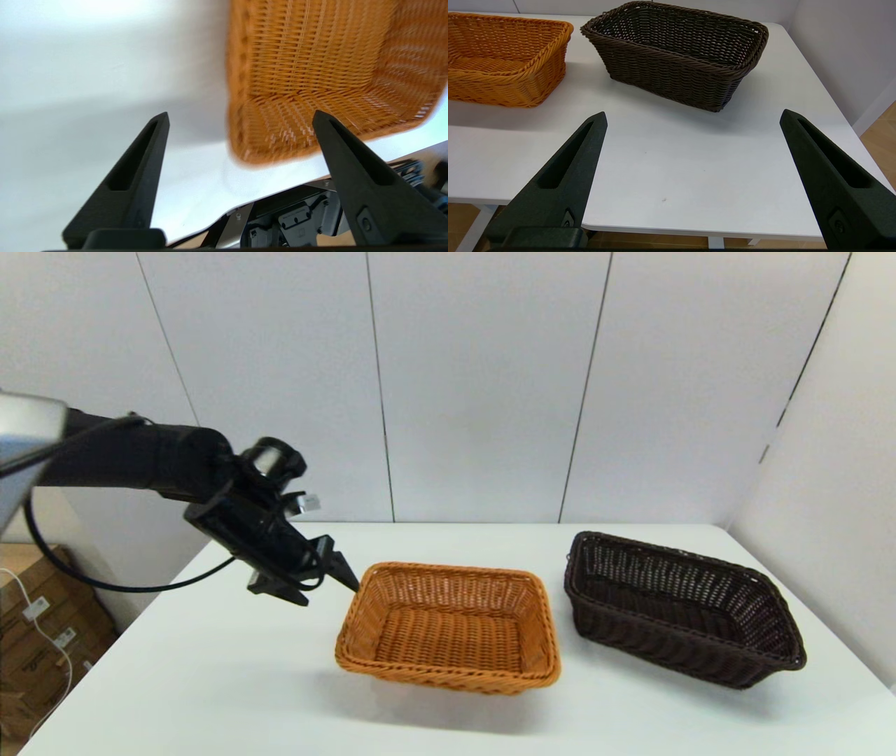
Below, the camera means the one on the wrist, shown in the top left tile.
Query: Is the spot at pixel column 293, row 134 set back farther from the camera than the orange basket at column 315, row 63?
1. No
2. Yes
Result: 1
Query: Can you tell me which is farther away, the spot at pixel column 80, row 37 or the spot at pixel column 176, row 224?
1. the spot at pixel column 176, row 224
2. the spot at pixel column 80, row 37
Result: 1
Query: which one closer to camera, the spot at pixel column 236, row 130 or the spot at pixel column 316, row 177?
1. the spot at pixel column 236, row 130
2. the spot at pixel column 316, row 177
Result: 1
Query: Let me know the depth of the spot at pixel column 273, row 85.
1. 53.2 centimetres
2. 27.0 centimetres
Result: 2
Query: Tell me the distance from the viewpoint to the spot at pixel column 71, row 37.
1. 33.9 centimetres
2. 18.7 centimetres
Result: 2
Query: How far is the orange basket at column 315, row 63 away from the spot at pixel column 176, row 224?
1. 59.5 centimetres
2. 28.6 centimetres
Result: 2
